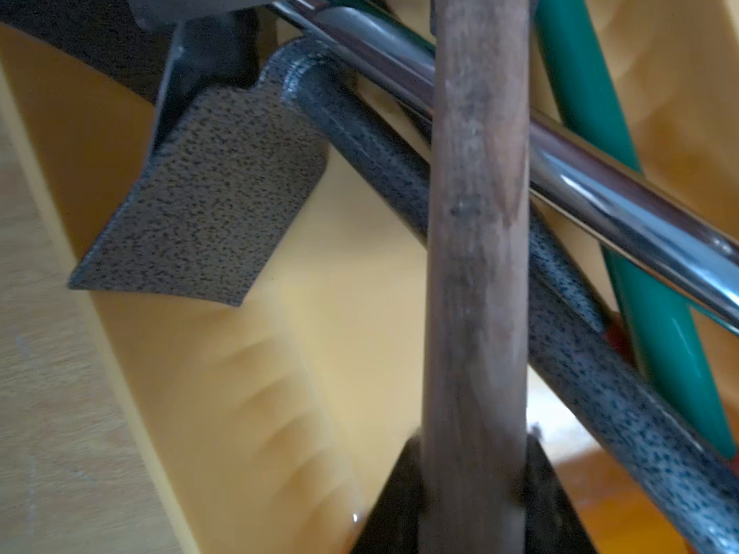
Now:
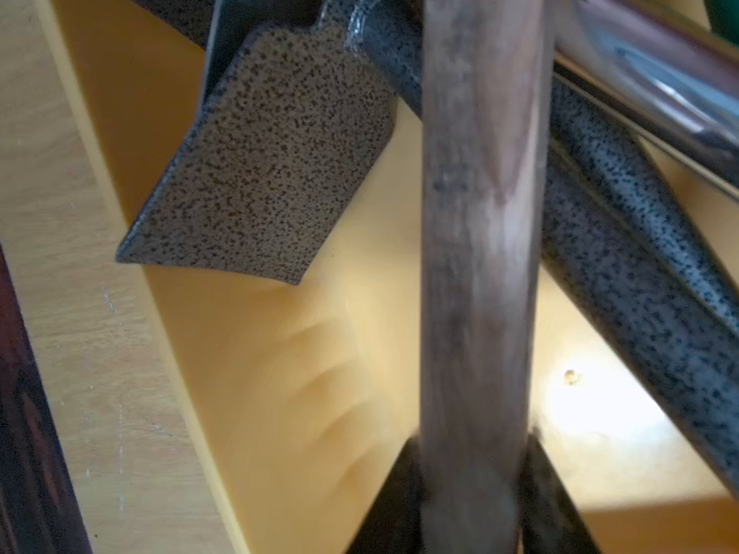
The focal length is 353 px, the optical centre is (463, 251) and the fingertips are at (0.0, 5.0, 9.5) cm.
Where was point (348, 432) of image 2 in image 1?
[293, 441]
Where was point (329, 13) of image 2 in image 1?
[267, 77]
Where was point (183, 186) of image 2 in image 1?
[135, 219]
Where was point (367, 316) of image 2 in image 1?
[306, 330]
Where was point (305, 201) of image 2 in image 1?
[247, 229]
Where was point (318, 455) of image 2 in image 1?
[263, 465]
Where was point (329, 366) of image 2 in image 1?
[272, 380]
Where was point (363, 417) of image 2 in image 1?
[307, 426]
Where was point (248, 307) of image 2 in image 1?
[190, 328]
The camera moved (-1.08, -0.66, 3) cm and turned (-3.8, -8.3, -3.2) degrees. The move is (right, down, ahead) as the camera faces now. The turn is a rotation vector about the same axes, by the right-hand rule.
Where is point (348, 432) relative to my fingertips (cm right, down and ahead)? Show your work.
In image 1: (293, 441)
Lens distortion: small
Corrected for the turn = (293, 441) rotated by (3.8, 8.3, 3.2) degrees = (348, 395)
Shift in y = 395 - 432 = -37 px
Pixels from centre = 395 - 251 = 144 px
Depth = (focal length * move down - pixels from centre * move ahead) / shift = (353 * (-0.66) - 144 * 3) / (-37) = (-232.98 - 432) / (-37) = -664.98 / (-37) = 18.0 cm
Right of the camera: about -5.9 cm
Down from the camera: about 8.6 cm
From the fingertips = (right, down, depth) - fingertips = (-5.9, 8.6, 18.0) - (0.0, 5.0, 9.5) = (-5.9, 3.6, 8.5) cm
Is that point where the fingertips would close? no
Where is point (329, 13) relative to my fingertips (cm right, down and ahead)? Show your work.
In image 1: (267, 77)
Lens distortion: small
Corrected for the turn = (267, 77) rotated by (3.8, 8.3, 3.2) degrees = (334, 50)
Shift in y = 50 - 13 = 37 px
Pixels from centre = 50 - 251 = -201 px
Depth = (focal length * move down - pixels from centre * move ahead) / shift = (353 * (-0.66) - (-201) * 3) / 37 = (-232.98 - (-603)) / 37 = 370.02 / 37 = 10.0 cm
Right of the camera: about -3.8 cm
Down from the camera: about -6.3 cm
From the fingertips = (right, down, depth) - fingertips = (-3.8, -6.3, 10.0) - (0.0, 5.0, 9.5) = (-3.8, -11.3, 0.5) cm
Is that point where the fingertips would close? no
